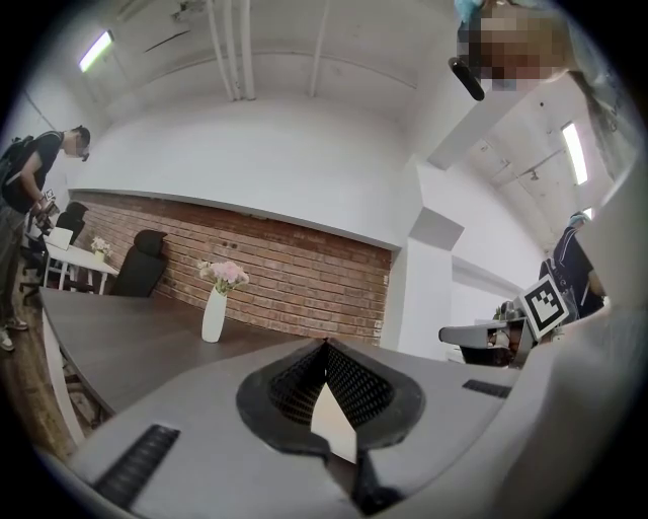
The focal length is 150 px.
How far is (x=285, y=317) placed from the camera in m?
0.890

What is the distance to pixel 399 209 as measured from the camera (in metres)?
1.071

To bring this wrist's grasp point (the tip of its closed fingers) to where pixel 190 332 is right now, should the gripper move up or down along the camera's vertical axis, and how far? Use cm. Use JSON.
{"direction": "down", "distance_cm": 23.6}

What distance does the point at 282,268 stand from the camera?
3.158 ft

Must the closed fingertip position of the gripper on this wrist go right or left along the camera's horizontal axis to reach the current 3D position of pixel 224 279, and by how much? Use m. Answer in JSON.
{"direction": "left", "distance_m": 0.370}

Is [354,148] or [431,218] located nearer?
[431,218]

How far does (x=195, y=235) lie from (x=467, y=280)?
2415 millimetres

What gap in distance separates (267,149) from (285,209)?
0.596 meters

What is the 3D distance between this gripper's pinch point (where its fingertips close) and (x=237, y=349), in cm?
57.8

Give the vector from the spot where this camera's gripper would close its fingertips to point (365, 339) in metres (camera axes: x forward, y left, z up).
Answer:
(0.829, -0.257, -0.481)

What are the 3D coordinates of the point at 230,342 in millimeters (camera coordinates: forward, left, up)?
(518, 387, -337)

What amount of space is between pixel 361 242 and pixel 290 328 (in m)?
0.766

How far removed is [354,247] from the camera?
107.8 cm

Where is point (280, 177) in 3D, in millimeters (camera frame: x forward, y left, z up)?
(961, 308, 564)

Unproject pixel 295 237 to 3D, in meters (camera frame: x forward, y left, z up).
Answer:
(1.024, 0.207, 0.148)

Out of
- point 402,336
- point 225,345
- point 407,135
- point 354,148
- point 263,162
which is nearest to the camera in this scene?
point 225,345

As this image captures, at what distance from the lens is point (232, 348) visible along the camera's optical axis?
1.551ft

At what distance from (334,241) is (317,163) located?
612 millimetres

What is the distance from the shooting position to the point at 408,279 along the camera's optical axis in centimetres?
87.3

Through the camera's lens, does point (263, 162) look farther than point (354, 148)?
No

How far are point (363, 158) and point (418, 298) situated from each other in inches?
45.91

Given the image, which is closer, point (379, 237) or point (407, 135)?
point (379, 237)

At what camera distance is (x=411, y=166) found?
1.005 m

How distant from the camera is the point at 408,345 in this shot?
0.773 metres

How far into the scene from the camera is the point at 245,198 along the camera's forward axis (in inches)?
34.94

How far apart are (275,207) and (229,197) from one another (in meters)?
0.337

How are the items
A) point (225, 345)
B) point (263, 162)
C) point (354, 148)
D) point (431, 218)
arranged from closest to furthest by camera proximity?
1. point (225, 345)
2. point (431, 218)
3. point (263, 162)
4. point (354, 148)
